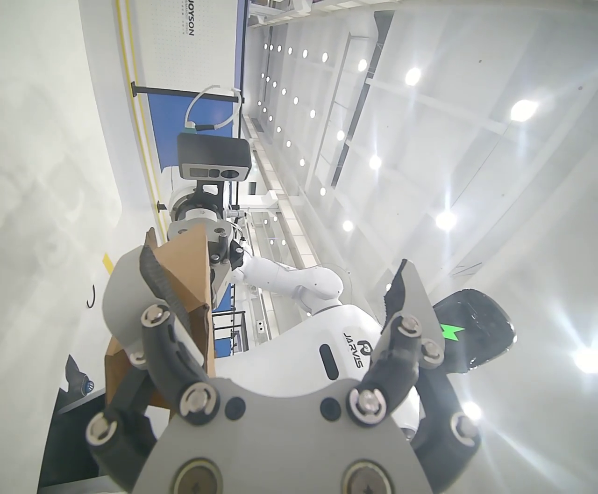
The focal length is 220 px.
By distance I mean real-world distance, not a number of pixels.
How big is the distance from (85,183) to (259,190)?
743.4 cm

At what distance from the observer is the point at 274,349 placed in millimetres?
499

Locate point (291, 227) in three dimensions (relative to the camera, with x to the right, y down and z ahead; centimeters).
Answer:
(19.0, -75.2, 703.9)

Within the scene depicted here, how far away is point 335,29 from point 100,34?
584.5 centimetres

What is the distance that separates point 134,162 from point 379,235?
468.0cm

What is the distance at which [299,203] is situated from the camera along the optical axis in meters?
7.229

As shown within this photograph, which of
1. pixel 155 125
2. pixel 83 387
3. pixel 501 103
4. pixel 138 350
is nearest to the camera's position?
pixel 138 350

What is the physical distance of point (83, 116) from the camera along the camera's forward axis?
0.387m

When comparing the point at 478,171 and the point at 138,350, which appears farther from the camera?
the point at 478,171

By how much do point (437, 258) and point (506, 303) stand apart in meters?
1.231

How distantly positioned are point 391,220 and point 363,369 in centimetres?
494.2

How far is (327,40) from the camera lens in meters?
5.406

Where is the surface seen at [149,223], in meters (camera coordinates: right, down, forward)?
(-1.731, -0.348, 2.804)

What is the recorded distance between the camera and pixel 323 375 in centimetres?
42.7

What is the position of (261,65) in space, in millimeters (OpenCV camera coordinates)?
(-808, -6304, 7330)

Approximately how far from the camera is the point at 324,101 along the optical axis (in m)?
5.749

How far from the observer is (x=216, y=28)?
206.1 cm

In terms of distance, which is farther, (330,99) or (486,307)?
(330,99)

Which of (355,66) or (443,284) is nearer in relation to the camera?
(443,284)

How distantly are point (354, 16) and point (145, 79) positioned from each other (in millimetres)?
5188

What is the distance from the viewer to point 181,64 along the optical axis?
2210 millimetres

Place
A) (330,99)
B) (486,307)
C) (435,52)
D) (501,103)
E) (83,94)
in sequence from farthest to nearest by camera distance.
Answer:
(330,99) > (435,52) > (501,103) > (486,307) > (83,94)

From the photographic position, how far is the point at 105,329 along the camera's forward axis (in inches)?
63.50
